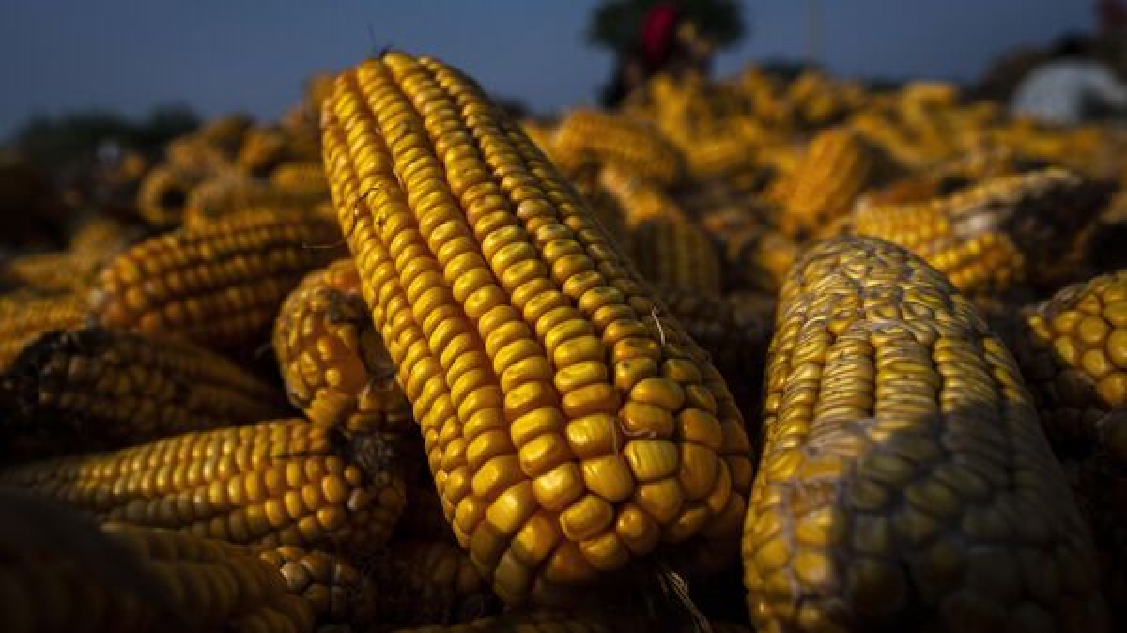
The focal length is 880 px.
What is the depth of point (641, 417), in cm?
20.6
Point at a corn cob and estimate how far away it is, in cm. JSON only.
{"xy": [523, 339], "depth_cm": 22.4}
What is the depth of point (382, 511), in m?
0.265
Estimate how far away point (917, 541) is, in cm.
17.6
